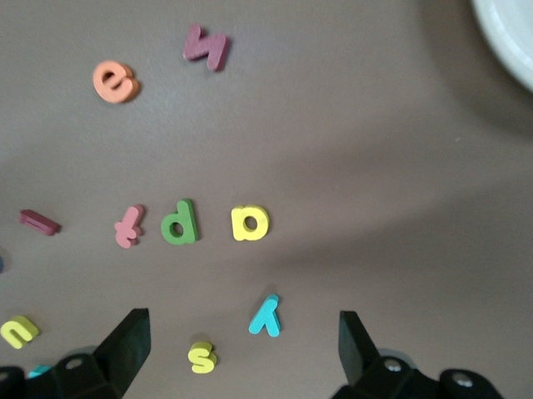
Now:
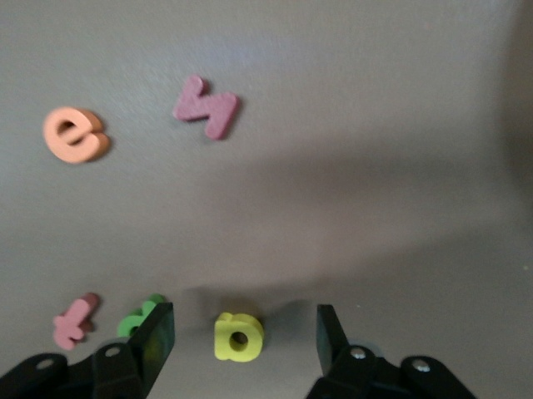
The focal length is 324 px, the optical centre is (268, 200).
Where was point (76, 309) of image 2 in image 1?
[129, 215]
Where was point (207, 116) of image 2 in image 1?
[207, 54]
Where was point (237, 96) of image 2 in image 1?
[227, 35]
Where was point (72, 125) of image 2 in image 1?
[112, 75]
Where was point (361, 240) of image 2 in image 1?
[332, 134]
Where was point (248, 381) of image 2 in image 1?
[262, 260]
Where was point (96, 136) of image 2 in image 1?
[130, 80]
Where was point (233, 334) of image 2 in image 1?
[246, 222]
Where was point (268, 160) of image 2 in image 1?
[255, 81]
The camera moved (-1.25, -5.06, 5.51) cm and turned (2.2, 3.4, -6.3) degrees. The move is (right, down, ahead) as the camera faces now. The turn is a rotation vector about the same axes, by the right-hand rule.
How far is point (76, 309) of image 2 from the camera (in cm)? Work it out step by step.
Match in image 1: (129, 215)
Lens distortion: small
With the camera's turn undone = (129, 215) rotated by (-2.2, -3.4, 6.3) degrees = (104, 211)
Disparity in y = 211 − 309 = -98 px
Pixels from centre = 211 − 200 = 11 px
Depth = (focal length × move down − pixels from centre × move ahead) ÷ disparity = (324 × (-5.06) − 11 × 5.51) ÷ (-98) = (-1639.44 − 60.61) ÷ (-98) = -1700.05 ÷ (-98) = 17.3 cm
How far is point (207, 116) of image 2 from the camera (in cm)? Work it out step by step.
Match in image 1: (207, 54)
Lens distortion: small
With the camera's turn undone = (207, 54) rotated by (-2.2, -3.4, 6.3) degrees = (204, 60)
Disparity in y = 60 − 116 = -56 px
Pixels from centre = 60 − 200 = -140 px
Depth = (focal length × move down − pixels from centre × move ahead) ÷ disparity = (324 × (-5.06) − (-140) × 5.51) ÷ (-56) = (-1639.44 − (-771.4)) ÷ (-56) = -868.04 ÷ (-56) = 15.5 cm
